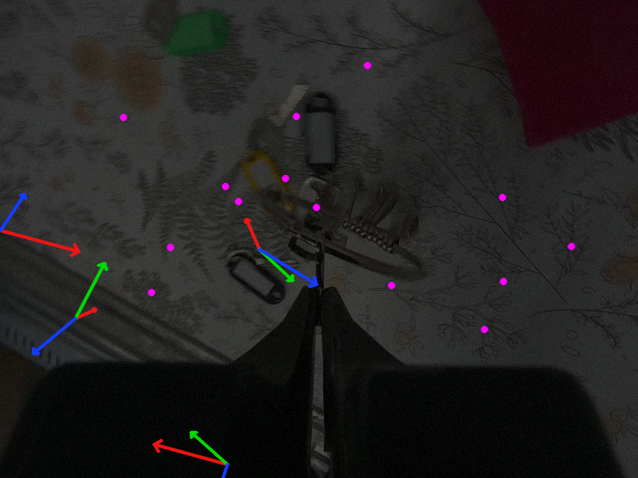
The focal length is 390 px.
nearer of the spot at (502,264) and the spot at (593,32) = the spot at (593,32)
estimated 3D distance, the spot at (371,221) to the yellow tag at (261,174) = 7.9cm
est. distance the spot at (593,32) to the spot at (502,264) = 12.2cm
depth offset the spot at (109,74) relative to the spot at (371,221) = 3.6cm
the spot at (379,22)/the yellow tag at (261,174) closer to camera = the spot at (379,22)
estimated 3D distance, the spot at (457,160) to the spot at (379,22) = 8.6cm
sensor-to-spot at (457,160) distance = 21.9cm
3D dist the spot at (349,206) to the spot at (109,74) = 19.1cm
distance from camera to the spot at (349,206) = 23.9cm
